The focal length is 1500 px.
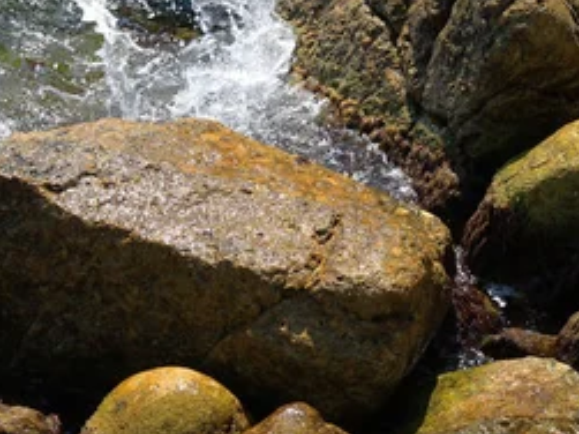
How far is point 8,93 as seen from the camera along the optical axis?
34.2ft

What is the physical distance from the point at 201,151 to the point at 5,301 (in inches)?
49.6

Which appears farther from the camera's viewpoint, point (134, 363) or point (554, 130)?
point (554, 130)

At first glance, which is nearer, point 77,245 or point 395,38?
point 77,245

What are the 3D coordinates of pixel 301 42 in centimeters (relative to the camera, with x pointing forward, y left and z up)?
(1049, -8, 122)

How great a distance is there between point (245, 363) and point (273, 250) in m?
0.54

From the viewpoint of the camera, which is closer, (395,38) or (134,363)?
(134,363)

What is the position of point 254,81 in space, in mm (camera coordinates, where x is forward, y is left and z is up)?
(10370, 240, 937)

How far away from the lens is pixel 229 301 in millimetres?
7012

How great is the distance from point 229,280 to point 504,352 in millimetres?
1551

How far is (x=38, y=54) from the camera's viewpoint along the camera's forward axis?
10901 millimetres

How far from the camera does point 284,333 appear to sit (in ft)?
22.6

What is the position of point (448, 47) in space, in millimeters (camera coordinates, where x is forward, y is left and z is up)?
(8995, -957, 1019)

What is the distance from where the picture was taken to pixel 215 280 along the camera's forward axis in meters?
7.01

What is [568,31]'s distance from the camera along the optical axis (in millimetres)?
8473

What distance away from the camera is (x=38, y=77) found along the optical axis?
10.6 m

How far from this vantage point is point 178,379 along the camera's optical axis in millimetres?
6780

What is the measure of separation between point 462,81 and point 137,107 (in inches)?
98.5

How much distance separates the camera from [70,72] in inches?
420

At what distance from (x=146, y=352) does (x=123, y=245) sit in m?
0.52

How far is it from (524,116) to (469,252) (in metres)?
0.89
